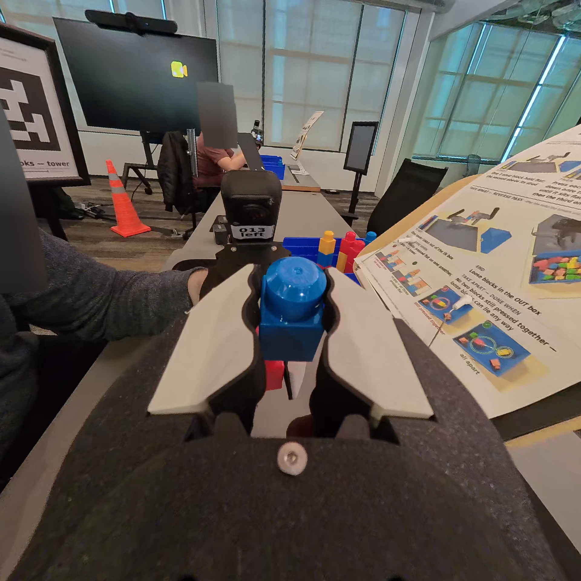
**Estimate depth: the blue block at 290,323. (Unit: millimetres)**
114

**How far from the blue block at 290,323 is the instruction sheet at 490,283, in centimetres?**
24.8

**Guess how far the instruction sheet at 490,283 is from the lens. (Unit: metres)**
0.250

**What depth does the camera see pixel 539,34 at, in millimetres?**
3985

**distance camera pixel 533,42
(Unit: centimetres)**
403.7

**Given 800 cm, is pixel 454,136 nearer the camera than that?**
yes

